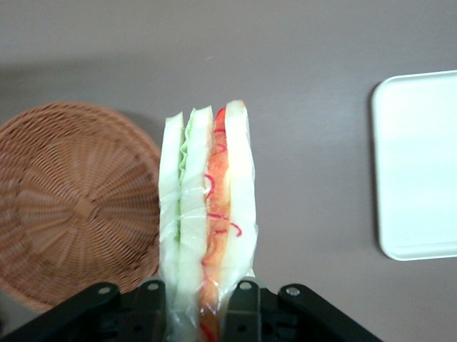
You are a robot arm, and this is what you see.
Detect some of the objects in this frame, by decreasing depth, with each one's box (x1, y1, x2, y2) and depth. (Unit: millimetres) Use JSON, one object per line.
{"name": "brown wicker basket", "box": [0, 103, 160, 311], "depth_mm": 402}
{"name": "white tray", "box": [372, 71, 457, 260], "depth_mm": 393}

